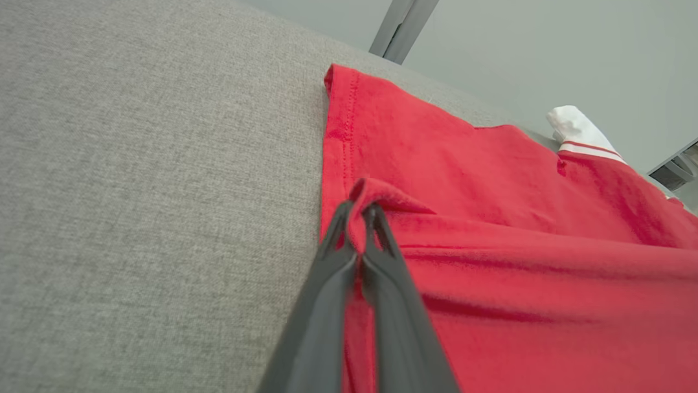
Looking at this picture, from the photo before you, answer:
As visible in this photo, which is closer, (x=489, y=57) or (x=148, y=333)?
(x=148, y=333)

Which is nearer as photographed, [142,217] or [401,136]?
[142,217]

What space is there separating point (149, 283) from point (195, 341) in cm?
2.5

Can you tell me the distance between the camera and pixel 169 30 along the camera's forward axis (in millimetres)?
198

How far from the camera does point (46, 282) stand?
0.310ft

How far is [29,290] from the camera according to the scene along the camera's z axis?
92mm

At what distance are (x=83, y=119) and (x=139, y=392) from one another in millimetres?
114

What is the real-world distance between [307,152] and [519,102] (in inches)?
28.45

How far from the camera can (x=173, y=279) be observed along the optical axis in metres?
0.110

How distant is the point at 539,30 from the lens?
23.77 inches

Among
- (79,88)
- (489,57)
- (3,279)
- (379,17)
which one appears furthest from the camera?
(489,57)

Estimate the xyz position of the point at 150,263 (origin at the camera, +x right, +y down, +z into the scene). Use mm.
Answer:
(-70, 24, 110)

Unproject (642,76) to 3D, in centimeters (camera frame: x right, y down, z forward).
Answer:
(69.3, -28.3, 70.8)

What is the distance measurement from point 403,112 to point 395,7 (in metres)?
0.450

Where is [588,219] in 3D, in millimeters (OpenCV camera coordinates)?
(191, 19, 246)

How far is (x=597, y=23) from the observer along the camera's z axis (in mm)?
602

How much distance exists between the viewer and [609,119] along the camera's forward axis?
798 mm

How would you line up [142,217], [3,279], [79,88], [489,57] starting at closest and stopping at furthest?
[3,279], [142,217], [79,88], [489,57]

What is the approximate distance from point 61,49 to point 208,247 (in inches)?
5.34

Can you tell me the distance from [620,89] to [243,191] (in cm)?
94.7

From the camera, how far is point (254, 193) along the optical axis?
0.145 metres

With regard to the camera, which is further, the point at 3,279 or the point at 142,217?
the point at 142,217

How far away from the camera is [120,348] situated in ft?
0.306
